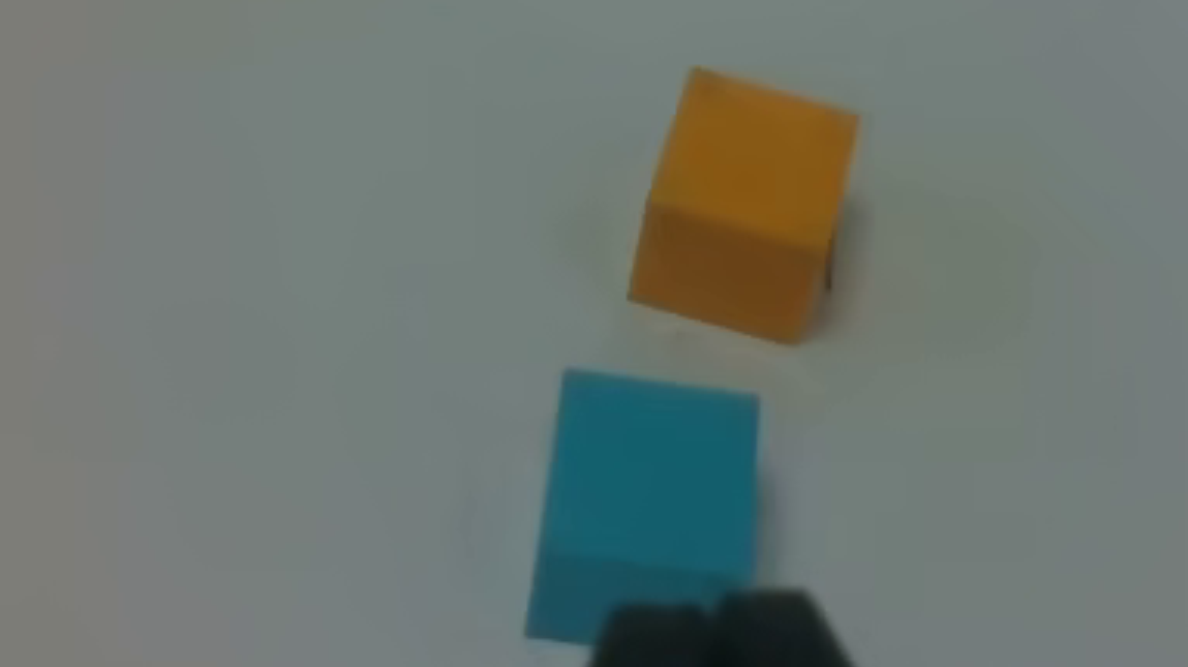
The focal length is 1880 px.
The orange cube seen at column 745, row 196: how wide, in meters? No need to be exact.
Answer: About 0.04 meters across.
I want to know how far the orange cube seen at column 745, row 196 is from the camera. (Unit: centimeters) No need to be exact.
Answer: I'd estimate 40 centimeters.
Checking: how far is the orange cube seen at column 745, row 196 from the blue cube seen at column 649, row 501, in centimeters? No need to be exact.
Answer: Looks like 8 centimeters.
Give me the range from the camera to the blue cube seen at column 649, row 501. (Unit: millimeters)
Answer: It's about 356 millimeters away.
